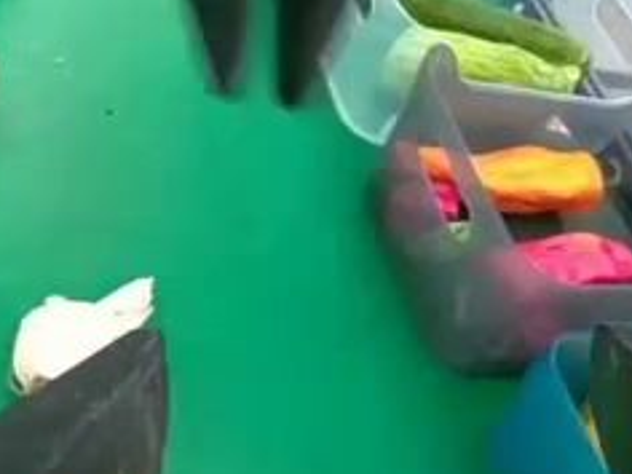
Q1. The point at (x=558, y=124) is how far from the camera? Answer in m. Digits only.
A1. 0.492

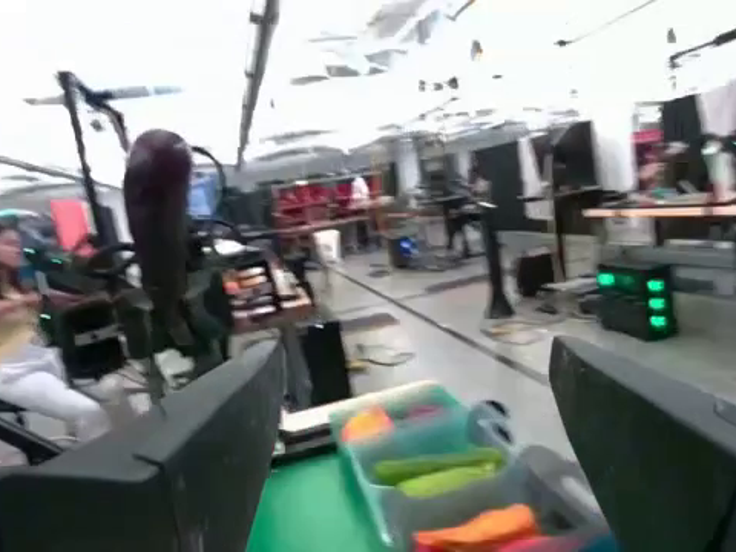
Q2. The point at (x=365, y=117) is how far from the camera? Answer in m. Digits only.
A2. 5.030

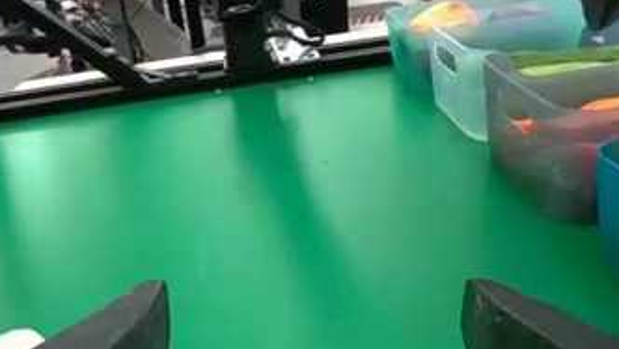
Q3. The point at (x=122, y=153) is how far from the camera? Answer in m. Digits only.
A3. 0.608

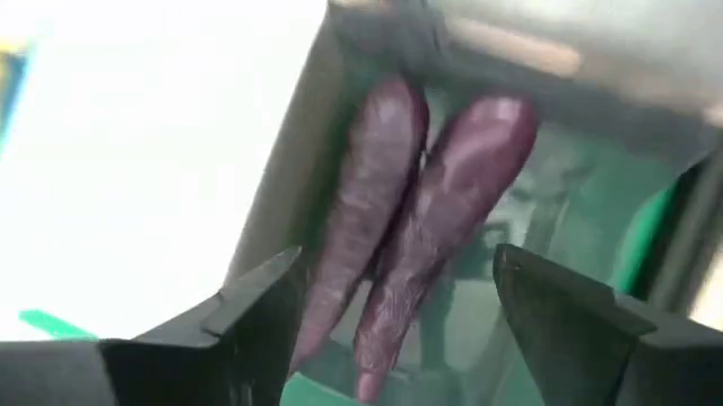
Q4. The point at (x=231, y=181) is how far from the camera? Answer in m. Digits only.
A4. 0.146

